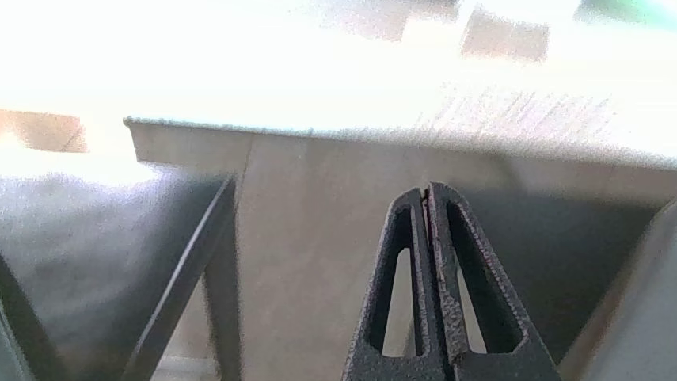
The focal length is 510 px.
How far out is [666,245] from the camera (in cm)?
27.8

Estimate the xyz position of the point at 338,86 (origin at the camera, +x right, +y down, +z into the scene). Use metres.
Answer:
(0.001, -0.049, 0.245)

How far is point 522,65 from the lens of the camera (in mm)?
246

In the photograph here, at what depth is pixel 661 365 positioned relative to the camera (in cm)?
32.9

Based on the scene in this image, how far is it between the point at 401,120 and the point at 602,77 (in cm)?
10.5

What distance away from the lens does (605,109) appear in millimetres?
256

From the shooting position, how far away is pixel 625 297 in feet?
0.98

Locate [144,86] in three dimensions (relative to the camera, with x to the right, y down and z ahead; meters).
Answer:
(-0.086, -0.046, 0.240)

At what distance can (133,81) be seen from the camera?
0.785 ft

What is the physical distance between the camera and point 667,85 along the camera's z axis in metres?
0.25

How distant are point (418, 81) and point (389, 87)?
1.4 cm

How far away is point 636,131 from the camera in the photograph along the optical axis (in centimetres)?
26.3

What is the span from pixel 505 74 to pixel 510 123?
27 mm

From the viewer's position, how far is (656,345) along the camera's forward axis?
0.32 meters

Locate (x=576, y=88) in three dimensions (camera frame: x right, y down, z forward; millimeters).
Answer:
(121, -52, 250)
